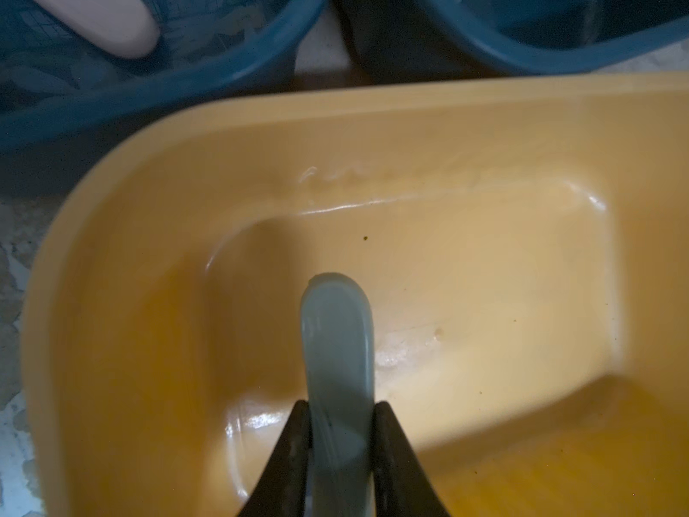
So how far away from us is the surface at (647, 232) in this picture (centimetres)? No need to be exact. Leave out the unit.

15

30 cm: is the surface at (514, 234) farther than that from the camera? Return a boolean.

false

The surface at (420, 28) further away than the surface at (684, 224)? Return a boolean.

false

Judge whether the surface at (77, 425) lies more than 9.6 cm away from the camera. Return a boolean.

false

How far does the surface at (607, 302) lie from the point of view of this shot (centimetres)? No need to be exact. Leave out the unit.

16

